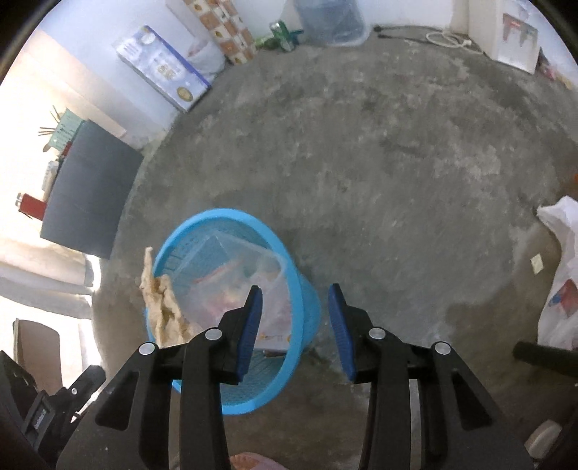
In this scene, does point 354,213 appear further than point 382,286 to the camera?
Yes

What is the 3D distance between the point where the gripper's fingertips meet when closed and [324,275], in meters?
0.322

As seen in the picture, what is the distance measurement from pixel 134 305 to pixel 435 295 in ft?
3.026

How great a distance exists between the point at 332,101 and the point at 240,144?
31.7 centimetres

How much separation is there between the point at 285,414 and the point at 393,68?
102.9 centimetres

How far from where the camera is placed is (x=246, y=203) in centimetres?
56.7

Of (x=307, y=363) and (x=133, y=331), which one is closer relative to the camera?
(x=307, y=363)

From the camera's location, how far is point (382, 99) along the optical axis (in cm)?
51.0

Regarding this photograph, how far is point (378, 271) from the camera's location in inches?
16.00

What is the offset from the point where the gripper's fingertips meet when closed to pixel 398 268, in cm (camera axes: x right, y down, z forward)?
(19.9, 2.4, 26.5)

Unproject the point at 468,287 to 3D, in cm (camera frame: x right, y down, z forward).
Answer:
(33.9, 9.9, 32.7)

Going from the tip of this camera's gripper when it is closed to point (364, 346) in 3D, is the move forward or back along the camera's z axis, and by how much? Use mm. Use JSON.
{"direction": "back", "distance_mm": 54}

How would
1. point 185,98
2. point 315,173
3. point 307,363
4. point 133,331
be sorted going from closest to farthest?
point 307,363 → point 315,173 → point 133,331 → point 185,98

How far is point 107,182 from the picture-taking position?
2.379 ft

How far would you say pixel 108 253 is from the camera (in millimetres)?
780

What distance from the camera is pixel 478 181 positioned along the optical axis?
1.185 feet

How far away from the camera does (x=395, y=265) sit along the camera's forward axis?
1.303 feet

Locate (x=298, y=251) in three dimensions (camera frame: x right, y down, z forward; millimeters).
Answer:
(9, 31, 477)

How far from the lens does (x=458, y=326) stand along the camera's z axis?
0.316 meters

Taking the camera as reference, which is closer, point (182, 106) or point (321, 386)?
point (321, 386)

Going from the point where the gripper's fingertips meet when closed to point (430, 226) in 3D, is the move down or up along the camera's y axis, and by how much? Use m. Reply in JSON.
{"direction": "up", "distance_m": 0.057}

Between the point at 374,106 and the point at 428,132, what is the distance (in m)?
0.169

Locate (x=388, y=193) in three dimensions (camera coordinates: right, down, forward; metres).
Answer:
(0.200, -0.092, 0.439)

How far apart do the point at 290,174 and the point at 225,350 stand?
510 millimetres

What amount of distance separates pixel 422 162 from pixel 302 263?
1.168 ft

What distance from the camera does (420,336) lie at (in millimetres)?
341

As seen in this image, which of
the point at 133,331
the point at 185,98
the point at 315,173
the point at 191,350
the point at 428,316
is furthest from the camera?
the point at 185,98
